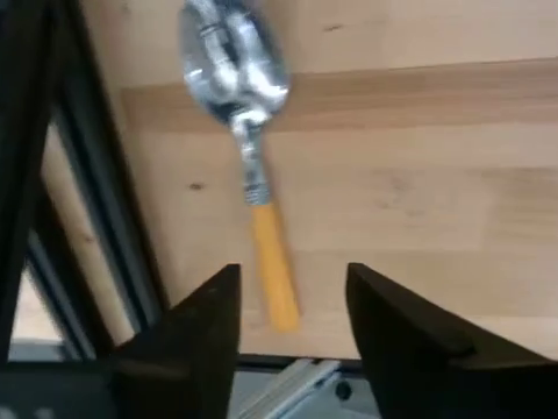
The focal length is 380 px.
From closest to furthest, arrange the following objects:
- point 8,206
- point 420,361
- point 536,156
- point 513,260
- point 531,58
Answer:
1. point 420,361
2. point 8,206
3. point 531,58
4. point 536,156
5. point 513,260

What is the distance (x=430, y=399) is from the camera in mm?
62

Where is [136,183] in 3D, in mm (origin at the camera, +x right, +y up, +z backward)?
(-82, 15, -214)

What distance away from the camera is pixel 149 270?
244 millimetres

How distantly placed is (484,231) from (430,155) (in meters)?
0.056

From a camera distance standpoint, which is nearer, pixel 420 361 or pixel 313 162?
pixel 420 361

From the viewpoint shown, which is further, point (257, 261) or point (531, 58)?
point (257, 261)

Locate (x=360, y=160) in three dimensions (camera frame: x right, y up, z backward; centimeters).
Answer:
(4.1, 2.5, -19.1)

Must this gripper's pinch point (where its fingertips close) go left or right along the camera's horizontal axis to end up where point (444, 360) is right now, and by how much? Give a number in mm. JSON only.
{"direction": "right", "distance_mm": 20}

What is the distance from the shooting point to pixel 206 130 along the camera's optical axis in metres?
0.192

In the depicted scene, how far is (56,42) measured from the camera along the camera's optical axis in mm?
148

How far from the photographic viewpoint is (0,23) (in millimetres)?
131

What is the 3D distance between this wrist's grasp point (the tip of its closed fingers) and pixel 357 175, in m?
0.101

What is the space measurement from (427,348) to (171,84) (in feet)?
0.535

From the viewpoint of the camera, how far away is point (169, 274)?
0.829 ft

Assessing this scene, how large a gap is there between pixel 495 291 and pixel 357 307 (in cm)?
17.7

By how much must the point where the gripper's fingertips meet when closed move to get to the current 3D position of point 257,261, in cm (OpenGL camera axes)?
(-1.9, -1.2, -12.6)

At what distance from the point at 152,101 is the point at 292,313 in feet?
0.526

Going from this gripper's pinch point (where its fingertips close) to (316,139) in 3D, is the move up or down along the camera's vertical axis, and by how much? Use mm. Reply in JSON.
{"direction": "up", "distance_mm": 55}

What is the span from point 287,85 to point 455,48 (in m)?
0.071

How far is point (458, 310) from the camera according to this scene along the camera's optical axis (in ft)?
0.791

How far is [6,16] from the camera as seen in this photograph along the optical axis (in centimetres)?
13.1

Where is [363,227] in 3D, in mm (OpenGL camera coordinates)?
(47, -10, -214)

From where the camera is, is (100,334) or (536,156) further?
(100,334)

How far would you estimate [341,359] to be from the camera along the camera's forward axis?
0.905ft

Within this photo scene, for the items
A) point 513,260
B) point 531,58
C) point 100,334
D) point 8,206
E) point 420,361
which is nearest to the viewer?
point 420,361

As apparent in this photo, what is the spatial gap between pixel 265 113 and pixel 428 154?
8.1 cm
